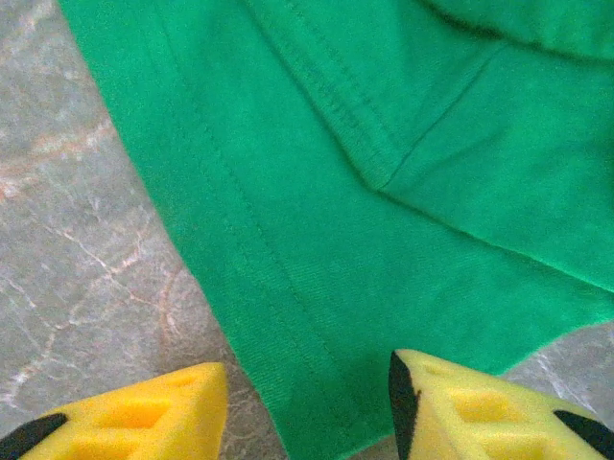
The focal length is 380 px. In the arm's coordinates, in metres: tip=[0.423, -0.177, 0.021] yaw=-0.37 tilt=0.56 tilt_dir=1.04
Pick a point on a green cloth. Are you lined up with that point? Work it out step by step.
Green cloth: at (378, 176)
Where the gripper would land: (306, 368)
Error right in the image ≈ 0.019 m
Error up in the image ≈ 0.049 m
Image right, in the arm's axes = (cos(yaw), sin(yaw)) = (cos(-0.37), sin(-0.37)) = (0.932, -0.362)
Image up, in the arm's axes = (-sin(yaw), cos(yaw)) = (0.362, 0.932)
Move = error right × image right + error up × image up = 0.019 × (0.932, -0.362) + 0.049 × (0.362, 0.932) = (0.035, 0.039) m
New position = tip + move = (0.423, -0.177) + (0.035, 0.039) = (0.458, -0.138) m
Distance to move = √(0.035² + 0.039²) = 0.052 m
Lined up (within 0.02 m)? 0.052 ≥ 0.02, so no
